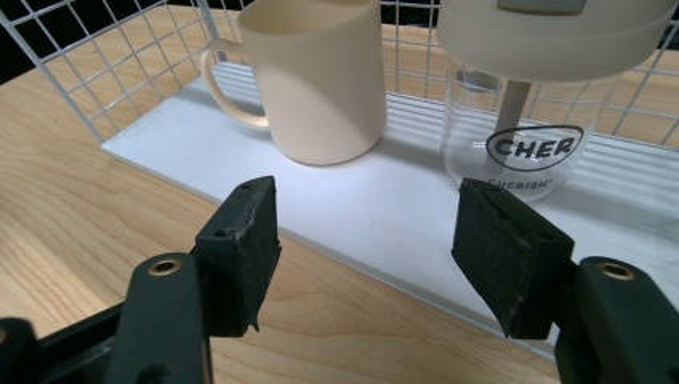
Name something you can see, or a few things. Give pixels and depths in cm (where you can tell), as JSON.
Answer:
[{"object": "glass", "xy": [519, 132]}, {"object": "mug", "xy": [316, 76], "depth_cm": 18.9}]

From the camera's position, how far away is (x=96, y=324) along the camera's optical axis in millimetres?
62

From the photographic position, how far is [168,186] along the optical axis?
273mm

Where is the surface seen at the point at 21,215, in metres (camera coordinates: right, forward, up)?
(-0.253, 0.275, -0.019)

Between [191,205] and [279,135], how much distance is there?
87 millimetres

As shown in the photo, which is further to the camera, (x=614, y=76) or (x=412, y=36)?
(x=412, y=36)

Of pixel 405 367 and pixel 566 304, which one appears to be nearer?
pixel 566 304

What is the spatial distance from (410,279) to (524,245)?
0.11 meters

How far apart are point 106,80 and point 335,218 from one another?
381 mm

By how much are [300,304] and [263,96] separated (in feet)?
0.41

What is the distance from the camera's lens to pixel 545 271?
72mm

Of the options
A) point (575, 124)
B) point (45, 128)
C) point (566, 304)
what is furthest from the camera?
point (45, 128)

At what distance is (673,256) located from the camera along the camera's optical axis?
0.17m

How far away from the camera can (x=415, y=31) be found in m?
0.40

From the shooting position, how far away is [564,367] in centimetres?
7.0

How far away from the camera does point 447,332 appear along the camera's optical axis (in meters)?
0.17

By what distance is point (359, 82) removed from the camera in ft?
0.66

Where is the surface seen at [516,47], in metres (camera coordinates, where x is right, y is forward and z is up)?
(0.064, 0.124, 0.052)
